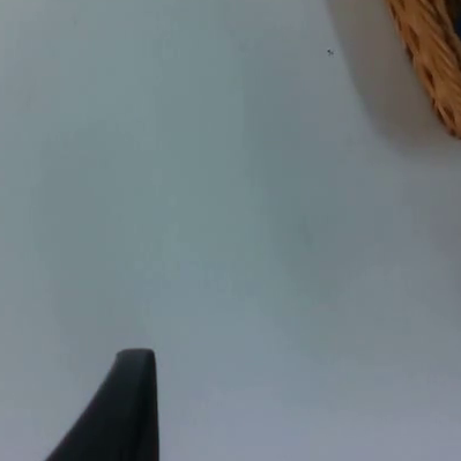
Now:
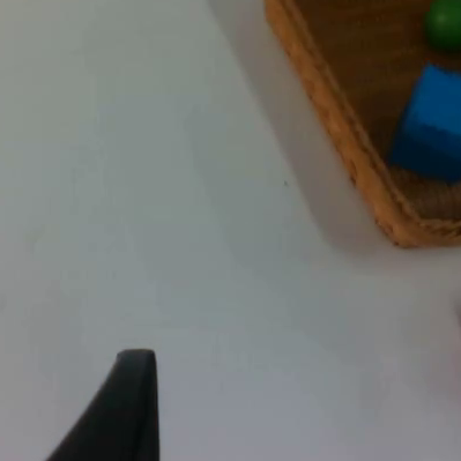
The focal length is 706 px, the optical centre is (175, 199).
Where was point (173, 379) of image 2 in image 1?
[188, 273]
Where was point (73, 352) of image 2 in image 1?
[75, 237]
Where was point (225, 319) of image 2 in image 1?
[250, 209]
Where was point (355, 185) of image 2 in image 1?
[411, 59]
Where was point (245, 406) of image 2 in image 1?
[266, 307]
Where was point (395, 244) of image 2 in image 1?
[452, 132]
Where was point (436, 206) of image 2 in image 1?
out of view
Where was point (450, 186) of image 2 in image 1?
out of view
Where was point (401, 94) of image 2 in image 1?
out of view
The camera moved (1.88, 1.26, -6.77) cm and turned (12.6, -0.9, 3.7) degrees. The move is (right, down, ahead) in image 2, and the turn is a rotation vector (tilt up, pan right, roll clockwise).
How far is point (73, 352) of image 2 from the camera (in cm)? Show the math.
Same point in image 1: (75, 237)
Lens distortion: small
Without the rotation = (75, 237) rotated by (-12.6, 0.9, -3.7) degrees = (91, 403)
Parallax in y = 403 - 352 = 51 px
Pixels from centre = 403 - 199 = 204 px
Depth = (focal length * move down - pixels from centre * move ahead) / parallax = (706 * 1.26 - 204 * (-6.77)) / 51 = (889.56 - (-1381.08)) / 51 = 2270.64 / 51 = 44.5 cm
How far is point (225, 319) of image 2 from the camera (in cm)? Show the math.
Same point in image 1: (250, 209)
Lens distortion: small
Without the rotation = (250, 209) rotated by (-12.6, 0.9, -3.7) degrees = (269, 362)
Parallax in x = 269 - 225 = 44 px
Pixels from centre = 269 - 175 = 94 px
Depth = (focal length * move right - pixels from centre * move ahead) / parallax = (706 * 1.88 - 94 * (-6.77)) / 44 = (1327.28 - (-636.38)) / 44 = 1963.66 / 44 = 44.6 cm
